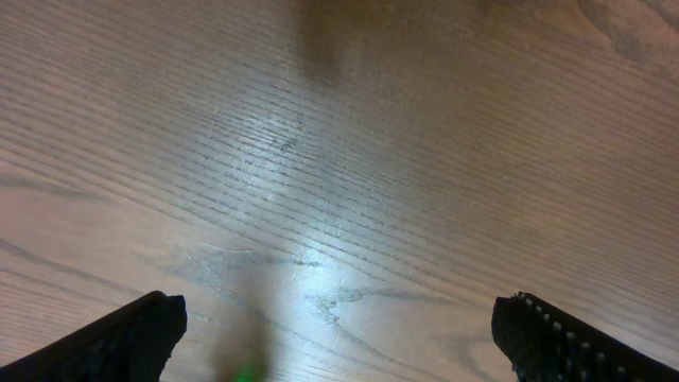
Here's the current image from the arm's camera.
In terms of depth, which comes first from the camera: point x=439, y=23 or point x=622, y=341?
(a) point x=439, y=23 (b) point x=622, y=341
a
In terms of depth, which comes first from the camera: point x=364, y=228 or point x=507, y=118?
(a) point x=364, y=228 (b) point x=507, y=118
b
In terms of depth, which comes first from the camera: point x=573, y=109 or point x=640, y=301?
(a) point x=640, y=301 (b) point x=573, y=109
b
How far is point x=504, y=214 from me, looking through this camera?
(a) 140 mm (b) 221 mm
b
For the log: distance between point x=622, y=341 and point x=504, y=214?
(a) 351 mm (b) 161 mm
b
